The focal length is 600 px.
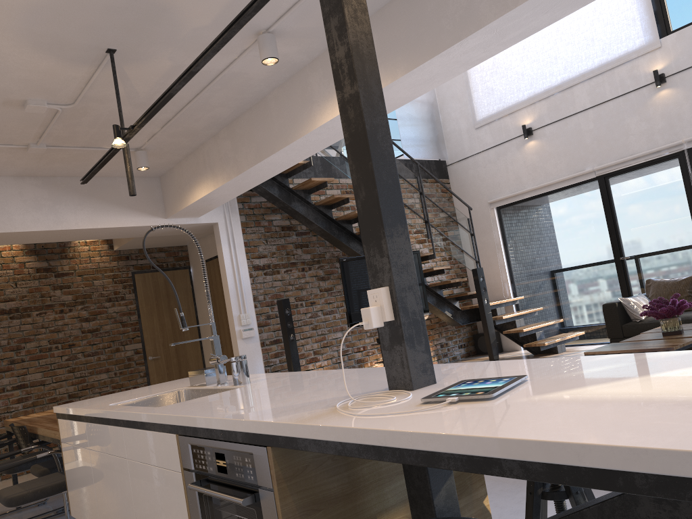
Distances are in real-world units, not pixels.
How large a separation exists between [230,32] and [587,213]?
244 inches

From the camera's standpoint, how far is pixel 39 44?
128 inches

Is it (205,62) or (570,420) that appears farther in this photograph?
(205,62)

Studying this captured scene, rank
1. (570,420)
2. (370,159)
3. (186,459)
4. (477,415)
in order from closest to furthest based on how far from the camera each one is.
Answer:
(570,420) → (477,415) → (370,159) → (186,459)

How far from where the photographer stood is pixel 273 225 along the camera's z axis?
23.0 feet

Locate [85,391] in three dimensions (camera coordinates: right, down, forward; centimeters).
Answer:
(-309, 146, 711)

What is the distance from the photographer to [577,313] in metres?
7.72

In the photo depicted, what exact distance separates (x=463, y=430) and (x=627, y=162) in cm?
682

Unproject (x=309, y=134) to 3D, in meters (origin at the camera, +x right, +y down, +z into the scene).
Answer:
(-0.26, -0.94, 4.20)

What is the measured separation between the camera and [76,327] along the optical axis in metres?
7.16

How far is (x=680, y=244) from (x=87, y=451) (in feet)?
20.8

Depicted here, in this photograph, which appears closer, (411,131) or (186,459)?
(186,459)

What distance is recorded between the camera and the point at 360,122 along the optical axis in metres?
1.71

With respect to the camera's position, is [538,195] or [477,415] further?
[538,195]

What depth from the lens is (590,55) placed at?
283 inches

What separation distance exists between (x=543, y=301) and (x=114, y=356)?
5.60 metres

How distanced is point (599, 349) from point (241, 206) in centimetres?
407

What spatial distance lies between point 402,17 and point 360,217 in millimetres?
2090

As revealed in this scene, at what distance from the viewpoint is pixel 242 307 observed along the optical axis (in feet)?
21.6

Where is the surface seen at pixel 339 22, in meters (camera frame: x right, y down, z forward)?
(-0.02, -0.72, 1.75)

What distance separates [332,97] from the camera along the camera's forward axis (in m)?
3.94

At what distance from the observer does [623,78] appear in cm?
693

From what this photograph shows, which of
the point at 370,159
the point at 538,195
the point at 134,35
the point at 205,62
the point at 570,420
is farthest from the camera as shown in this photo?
the point at 538,195
